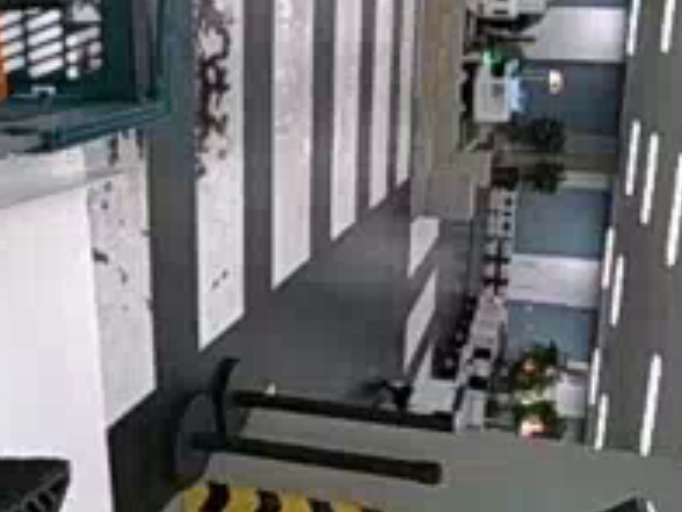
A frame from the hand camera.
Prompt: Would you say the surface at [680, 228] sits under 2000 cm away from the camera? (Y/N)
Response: Y

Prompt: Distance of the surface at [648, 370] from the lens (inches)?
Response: approx. 353 in

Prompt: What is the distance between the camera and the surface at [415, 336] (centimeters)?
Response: approx. 790 cm

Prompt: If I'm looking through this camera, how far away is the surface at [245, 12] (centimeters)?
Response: approx. 277 cm

